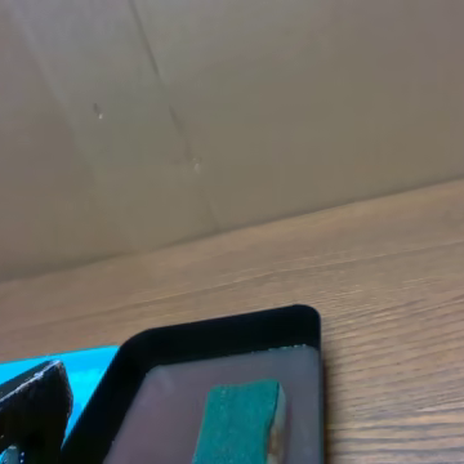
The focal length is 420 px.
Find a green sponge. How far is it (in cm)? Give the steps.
Pixel: (241, 429)
Endpoints: (203, 422), (284, 422)
Apparent span = 284 − 203 = 81 px
Actual span ≈ 5.7 cm
Distance = focal length × actual span ÷ apparent span = 420 × 5.7 ÷ 81 = 29.6 cm
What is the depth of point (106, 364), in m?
0.419
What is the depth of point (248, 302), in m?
0.465
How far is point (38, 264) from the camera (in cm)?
71.3
